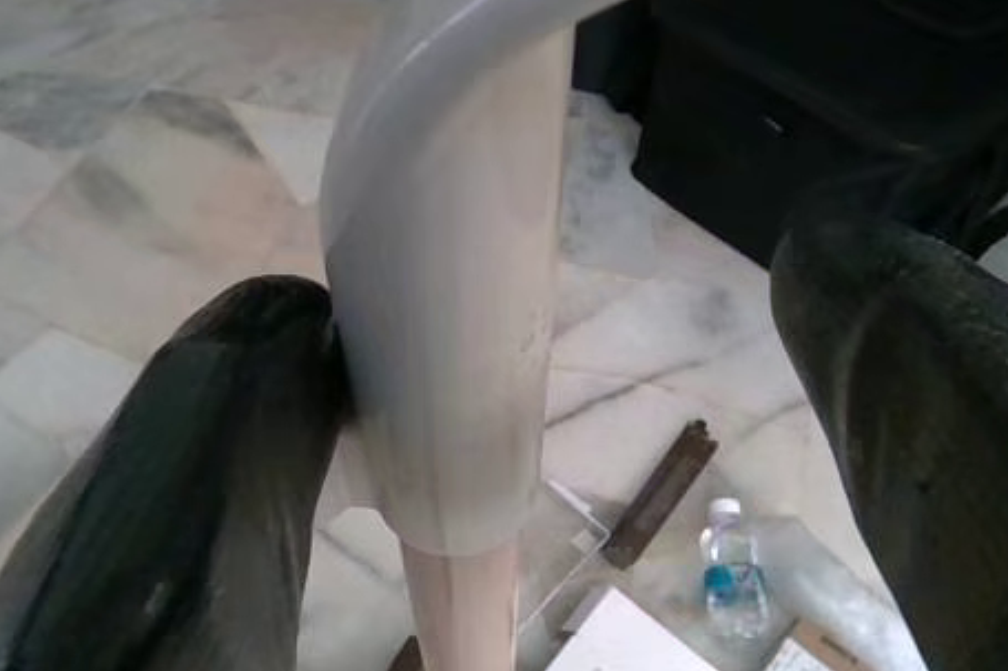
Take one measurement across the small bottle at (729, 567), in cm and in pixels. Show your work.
True size ≈ 12.0 cm
Endpoints: (716, 499), (744, 638)
Apparent size = √((744 - 716)² + (638 - 499)²) = 142 px
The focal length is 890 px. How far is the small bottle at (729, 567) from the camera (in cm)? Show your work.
Depth = focal length × true size / apparent size = 890 × 12.0 / 142 = 75.2 cm
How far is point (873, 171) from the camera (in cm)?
86.3
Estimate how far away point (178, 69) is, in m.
1.254
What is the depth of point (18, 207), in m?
1.065
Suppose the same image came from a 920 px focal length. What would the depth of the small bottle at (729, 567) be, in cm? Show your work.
Depth = focal length × true size / apparent size = 920 × 12.0 / 142 = 77.7 cm
